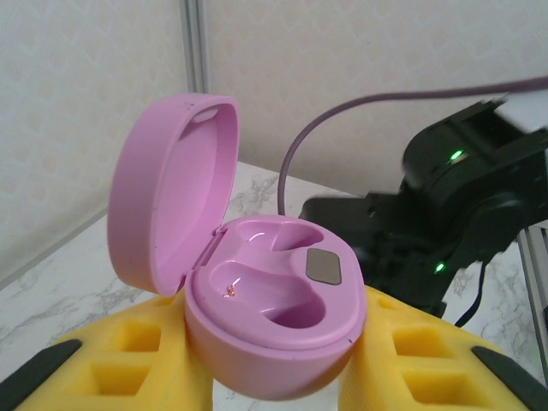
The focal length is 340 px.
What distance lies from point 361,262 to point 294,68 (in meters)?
0.555

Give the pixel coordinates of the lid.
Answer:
[171,197]

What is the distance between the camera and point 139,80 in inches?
25.09

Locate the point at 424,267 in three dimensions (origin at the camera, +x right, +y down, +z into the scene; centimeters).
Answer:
(10.9, 4.4, 23.7)

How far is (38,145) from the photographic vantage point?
0.491 meters

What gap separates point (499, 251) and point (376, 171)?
54.4 centimetres

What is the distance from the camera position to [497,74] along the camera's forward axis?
1.791 feet

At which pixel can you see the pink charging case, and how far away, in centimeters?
[270, 342], 5.6 centimeters

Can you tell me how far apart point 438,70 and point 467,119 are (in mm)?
434

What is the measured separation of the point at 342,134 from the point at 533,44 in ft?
1.113

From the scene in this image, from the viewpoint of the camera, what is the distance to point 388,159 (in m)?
0.710

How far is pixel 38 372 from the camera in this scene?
0.052 m

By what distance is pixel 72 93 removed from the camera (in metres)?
0.516

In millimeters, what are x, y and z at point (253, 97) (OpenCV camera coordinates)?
(-42, -247, 767)

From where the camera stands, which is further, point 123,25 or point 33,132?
point 123,25

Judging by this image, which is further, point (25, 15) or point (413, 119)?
point (413, 119)

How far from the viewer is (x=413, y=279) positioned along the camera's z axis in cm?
24.6

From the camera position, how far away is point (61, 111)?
0.509 meters

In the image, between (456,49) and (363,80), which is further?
(363,80)
